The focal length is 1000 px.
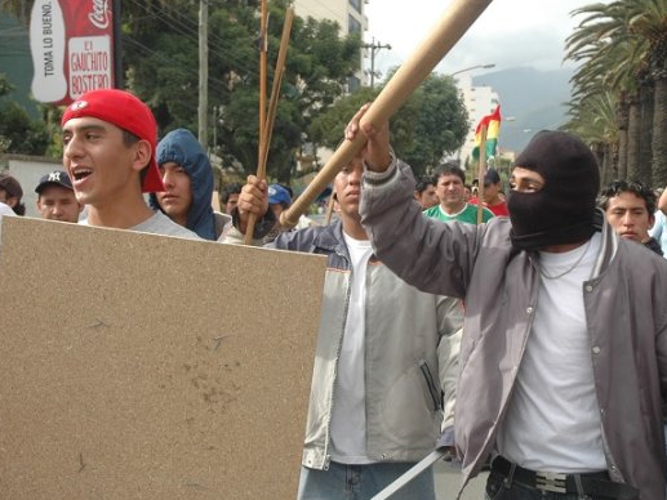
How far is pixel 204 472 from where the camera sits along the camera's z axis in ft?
6.89

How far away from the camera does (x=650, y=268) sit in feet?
9.26

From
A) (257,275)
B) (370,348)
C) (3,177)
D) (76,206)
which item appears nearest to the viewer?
(257,275)

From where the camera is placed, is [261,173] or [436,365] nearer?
[261,173]

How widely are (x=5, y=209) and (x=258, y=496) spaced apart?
2216 mm

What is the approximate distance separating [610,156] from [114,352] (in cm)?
5367

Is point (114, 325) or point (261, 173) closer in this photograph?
point (114, 325)

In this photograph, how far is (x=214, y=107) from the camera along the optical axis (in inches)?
1669

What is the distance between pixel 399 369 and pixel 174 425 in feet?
4.93

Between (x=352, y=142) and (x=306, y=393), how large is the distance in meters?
0.73

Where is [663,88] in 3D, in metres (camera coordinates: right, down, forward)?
(9.32, -4.57, 27.75)

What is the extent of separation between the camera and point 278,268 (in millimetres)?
2070

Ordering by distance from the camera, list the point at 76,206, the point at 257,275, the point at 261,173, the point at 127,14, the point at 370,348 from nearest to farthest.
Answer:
the point at 257,275
the point at 261,173
the point at 370,348
the point at 76,206
the point at 127,14

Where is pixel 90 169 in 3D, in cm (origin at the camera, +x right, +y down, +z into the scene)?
(-65, -22, 273)

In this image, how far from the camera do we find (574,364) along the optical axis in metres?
2.81

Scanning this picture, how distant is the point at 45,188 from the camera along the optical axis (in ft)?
17.1

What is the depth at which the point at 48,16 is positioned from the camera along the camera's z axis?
524 inches

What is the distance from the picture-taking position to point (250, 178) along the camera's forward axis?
3.01m

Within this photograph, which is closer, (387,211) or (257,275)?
(257,275)

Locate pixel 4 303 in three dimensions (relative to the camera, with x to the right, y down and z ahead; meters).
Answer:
(-0.69, 0.11, 2.13)

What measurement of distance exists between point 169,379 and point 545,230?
127 centimetres

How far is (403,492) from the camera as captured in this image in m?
3.52

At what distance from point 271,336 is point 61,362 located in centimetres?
45
